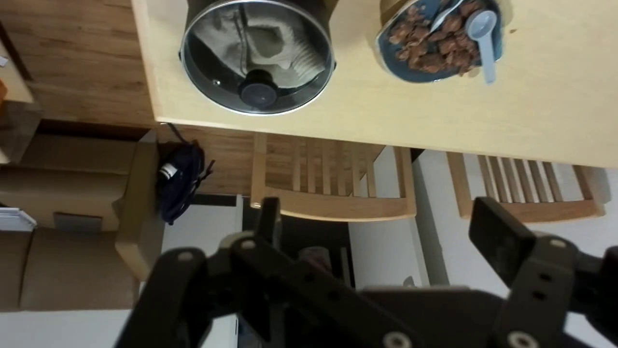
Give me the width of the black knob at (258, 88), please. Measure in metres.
0.049
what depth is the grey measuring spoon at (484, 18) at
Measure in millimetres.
515
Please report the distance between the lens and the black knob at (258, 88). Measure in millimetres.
457
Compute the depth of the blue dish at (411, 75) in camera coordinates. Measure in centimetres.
61.1
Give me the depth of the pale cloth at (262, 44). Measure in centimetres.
48.4
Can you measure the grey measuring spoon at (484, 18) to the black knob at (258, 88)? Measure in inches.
13.6
